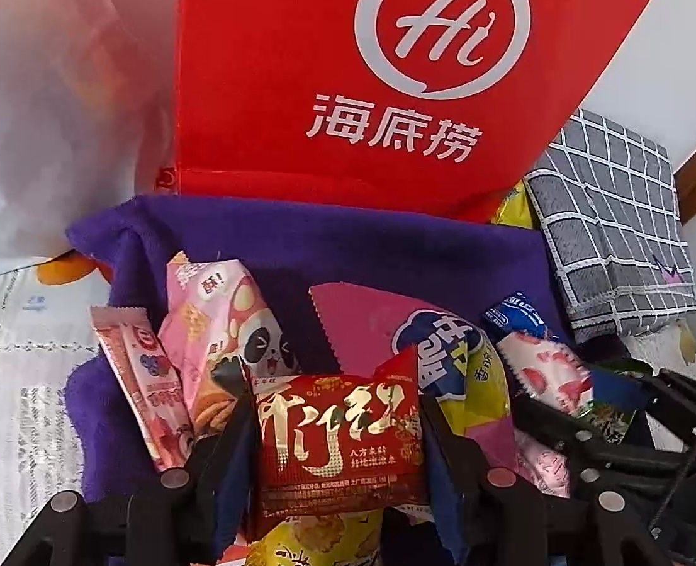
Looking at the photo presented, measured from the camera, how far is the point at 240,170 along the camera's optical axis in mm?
196

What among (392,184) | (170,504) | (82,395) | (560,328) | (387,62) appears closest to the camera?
(170,504)

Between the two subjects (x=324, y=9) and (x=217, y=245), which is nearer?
(x=324, y=9)

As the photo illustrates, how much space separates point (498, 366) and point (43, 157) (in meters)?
0.210

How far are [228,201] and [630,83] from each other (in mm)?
427

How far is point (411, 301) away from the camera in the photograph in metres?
0.151

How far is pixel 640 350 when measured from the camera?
0.308 metres

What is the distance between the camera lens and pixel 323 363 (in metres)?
0.197

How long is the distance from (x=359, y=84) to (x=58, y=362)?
20.1cm

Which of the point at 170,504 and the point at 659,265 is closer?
the point at 170,504

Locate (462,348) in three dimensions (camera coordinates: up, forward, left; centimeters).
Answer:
(-2.3, 13.2, -4.1)

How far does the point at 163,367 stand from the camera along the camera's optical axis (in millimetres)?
144

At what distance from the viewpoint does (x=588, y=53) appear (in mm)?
155

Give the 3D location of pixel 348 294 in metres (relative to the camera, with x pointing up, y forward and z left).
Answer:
(-0.005, 0.154, 0.000)

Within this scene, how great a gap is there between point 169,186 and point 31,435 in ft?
0.572

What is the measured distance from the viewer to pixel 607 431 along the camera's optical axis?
0.195 m

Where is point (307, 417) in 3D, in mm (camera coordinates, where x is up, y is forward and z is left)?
(-35, 96, 10)

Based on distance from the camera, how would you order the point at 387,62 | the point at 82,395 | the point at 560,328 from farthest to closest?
the point at 560,328, the point at 387,62, the point at 82,395

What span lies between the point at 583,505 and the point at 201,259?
200 millimetres

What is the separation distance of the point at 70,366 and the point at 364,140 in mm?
190

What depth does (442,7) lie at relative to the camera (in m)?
0.131

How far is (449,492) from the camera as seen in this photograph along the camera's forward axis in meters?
0.073

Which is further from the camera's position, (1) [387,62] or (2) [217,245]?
(2) [217,245]
